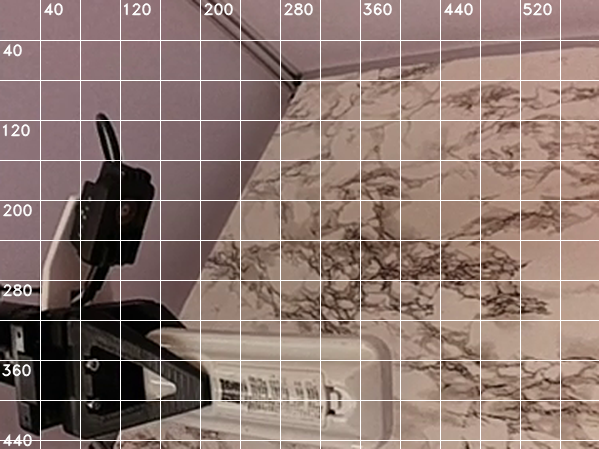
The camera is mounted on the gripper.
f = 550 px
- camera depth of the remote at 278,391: 8.7 inches.
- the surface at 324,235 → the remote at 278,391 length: 18.9 inches.
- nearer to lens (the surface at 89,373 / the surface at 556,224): The surface at 89,373.
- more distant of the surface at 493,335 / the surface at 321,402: The surface at 493,335.
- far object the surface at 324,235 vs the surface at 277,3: The surface at 277,3.
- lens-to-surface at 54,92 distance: 29.5 inches.
